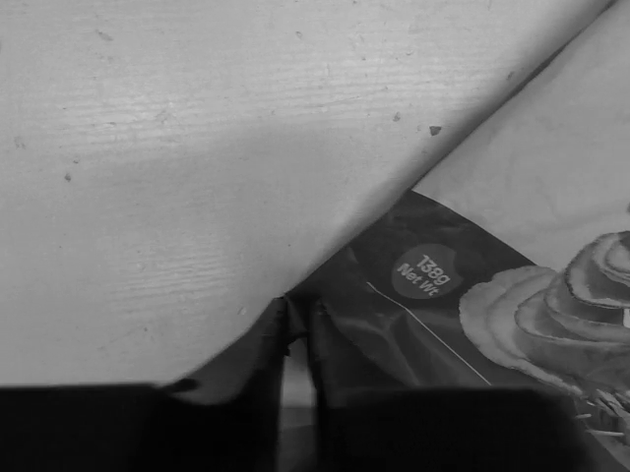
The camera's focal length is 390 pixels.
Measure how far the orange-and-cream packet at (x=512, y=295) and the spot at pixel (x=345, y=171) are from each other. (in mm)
75 mm
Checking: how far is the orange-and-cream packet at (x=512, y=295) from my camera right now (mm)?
138 mm
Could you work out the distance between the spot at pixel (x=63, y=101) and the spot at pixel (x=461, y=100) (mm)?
134 mm
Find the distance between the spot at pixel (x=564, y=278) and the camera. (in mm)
135 mm
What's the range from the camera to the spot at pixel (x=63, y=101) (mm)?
124 mm
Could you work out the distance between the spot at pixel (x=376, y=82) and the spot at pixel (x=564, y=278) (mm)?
96 mm
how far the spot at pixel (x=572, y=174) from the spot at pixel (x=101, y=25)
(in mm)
160 mm
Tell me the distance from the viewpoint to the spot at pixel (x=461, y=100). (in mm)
134 mm
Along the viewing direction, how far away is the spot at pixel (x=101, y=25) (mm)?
119 mm
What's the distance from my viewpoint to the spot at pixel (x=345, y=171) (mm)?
137 mm
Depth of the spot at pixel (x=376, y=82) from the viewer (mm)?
131 mm
